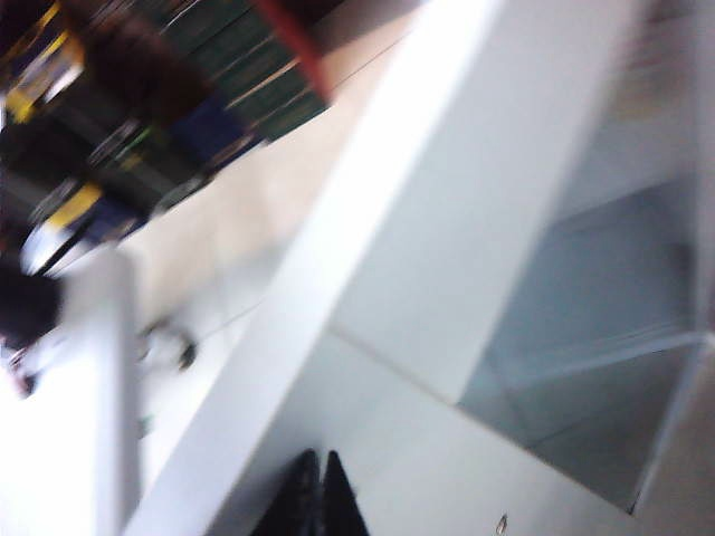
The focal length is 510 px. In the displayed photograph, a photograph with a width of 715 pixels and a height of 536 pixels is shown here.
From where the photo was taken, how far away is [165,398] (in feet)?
4.38

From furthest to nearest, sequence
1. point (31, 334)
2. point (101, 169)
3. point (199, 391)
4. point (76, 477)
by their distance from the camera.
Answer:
point (101, 169) > point (199, 391) > point (31, 334) > point (76, 477)

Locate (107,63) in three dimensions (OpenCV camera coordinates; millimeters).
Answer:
(-717, -570, 1429)

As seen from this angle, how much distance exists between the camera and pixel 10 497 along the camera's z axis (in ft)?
1.12

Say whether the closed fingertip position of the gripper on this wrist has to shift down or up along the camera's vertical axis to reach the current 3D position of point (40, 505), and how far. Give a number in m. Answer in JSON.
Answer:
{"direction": "down", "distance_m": 0.115}

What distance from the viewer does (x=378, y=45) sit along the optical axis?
156.9cm

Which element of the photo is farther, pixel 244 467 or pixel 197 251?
pixel 197 251

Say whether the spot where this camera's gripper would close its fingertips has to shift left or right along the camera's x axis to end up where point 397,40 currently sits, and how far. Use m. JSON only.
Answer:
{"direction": "right", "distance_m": 0.109}

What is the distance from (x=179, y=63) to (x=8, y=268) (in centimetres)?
144.6

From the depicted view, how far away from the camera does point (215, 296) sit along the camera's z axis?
140.8cm

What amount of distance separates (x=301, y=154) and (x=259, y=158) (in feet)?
0.53

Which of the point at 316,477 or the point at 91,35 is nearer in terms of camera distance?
the point at 316,477

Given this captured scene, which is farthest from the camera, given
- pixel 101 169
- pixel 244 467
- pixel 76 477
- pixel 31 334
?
pixel 101 169

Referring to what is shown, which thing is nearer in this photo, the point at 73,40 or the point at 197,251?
the point at 73,40

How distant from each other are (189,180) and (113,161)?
8.56 inches

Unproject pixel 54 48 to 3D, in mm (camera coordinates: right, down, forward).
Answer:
(-763, -537, 1253)

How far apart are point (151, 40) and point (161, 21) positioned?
35.1cm

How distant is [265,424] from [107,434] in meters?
0.29

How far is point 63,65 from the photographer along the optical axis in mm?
1263

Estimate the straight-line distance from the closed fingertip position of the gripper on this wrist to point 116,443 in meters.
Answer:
0.28

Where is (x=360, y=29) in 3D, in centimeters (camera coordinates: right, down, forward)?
(-1.2, -76.3, 164.3)

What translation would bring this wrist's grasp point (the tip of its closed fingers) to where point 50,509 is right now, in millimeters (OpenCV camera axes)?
(-186, 115, 221)

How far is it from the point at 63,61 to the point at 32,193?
430 mm

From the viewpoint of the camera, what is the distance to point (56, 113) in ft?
4.30

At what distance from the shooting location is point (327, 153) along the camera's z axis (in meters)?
1.46

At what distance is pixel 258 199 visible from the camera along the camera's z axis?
1.50 meters

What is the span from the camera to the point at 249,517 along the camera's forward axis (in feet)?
0.29
